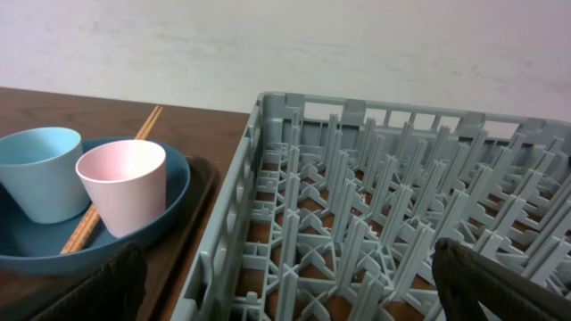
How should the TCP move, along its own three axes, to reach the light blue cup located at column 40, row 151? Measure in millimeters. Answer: left by 258 millimeters, down by 47 millimeters, forward by 206 millimeters
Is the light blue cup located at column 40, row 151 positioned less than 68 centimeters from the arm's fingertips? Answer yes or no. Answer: yes
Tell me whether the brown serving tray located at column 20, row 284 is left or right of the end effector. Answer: left
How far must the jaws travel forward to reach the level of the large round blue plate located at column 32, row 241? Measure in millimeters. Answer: 153 millimeters
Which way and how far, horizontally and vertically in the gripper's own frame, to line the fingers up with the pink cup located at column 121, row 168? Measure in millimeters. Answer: left by 171 millimeters, down by 64 millimeters
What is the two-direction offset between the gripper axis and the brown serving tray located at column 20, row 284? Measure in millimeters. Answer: left by 229 millimeters, down by 133 millimeters
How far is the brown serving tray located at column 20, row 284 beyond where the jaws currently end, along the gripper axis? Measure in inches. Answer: 4.3 inches
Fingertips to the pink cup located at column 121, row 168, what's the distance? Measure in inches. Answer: 10.6 inches
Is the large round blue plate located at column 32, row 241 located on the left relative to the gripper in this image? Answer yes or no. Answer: yes
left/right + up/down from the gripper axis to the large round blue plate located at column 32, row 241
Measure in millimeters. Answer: left by 251 millimeters, down by 122 millimeters
